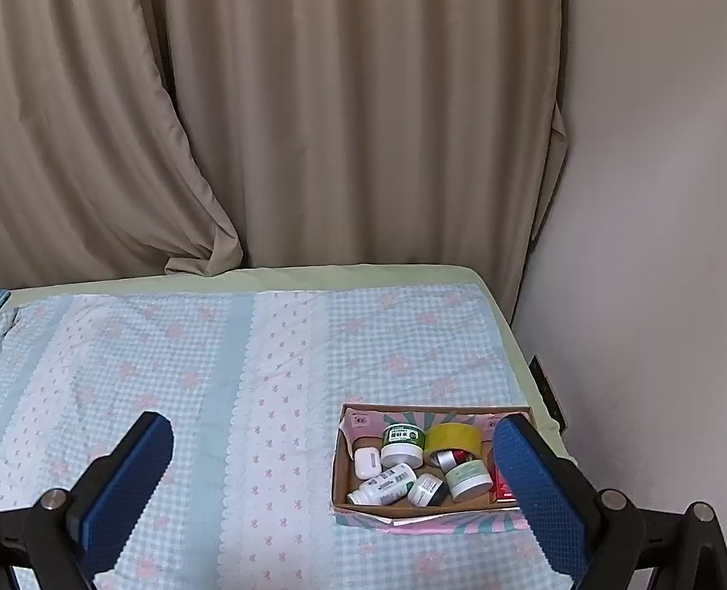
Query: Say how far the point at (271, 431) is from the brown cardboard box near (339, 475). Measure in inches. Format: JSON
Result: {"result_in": 7.2}
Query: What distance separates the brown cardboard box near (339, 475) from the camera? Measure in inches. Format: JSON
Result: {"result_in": 19.5}
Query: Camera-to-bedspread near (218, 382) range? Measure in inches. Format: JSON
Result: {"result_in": 27.5}
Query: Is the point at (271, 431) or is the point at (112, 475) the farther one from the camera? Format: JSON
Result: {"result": "point at (271, 431)"}
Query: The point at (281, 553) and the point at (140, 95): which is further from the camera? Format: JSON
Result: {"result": "point at (140, 95)"}
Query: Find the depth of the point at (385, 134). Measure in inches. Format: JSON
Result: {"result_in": 34.0}
